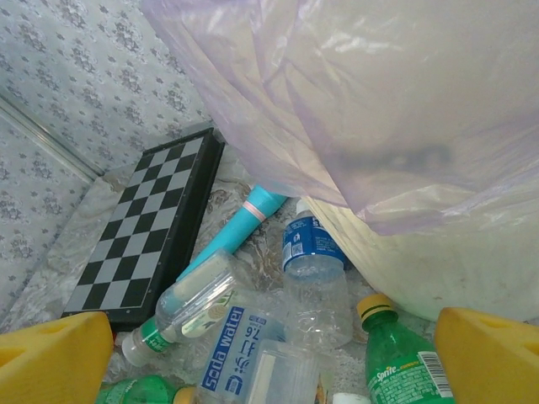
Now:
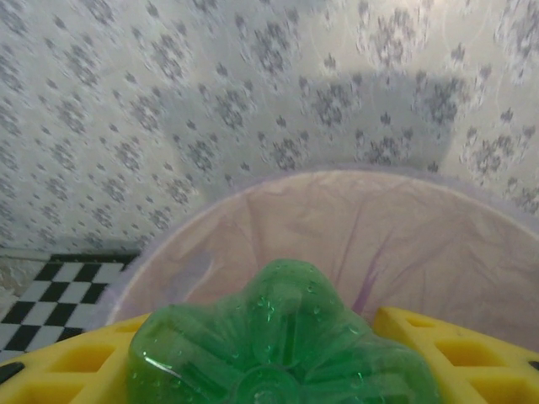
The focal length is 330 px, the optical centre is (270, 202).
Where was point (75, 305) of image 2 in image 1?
[170, 176]
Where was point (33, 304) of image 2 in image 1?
[138, 186]
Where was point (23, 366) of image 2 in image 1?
on the gripper
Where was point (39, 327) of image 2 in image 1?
[146, 197]
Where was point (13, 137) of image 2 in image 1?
[82, 31]
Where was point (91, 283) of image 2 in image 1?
[179, 158]
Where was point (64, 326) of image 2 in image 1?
[165, 191]
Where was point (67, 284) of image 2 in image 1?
[161, 165]
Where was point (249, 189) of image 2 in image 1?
out of view
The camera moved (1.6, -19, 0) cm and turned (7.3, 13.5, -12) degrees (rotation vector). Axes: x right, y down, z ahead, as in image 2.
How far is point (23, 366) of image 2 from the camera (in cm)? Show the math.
In image 1: it moves with the camera, so can't triangulate
Depth by eye ≈ 6.3 cm
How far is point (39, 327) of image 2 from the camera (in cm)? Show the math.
In image 1: (146, 197)
Lens distortion: small
With the camera's turn undone = (146, 197) rotated by (-7.3, -13.5, 12) degrees = (47, 203)
Disparity in y = 203 - 327 = -124 px
Pixels from centre = 203 - 202 = 1 px
Depth = (focal length · move down - pixels from centre · move ahead) / disparity = (330 · (-19) - 1 · 0) / (-124) = (-6270 - 0) / (-124) = -6270 / (-124) = 50.6 cm
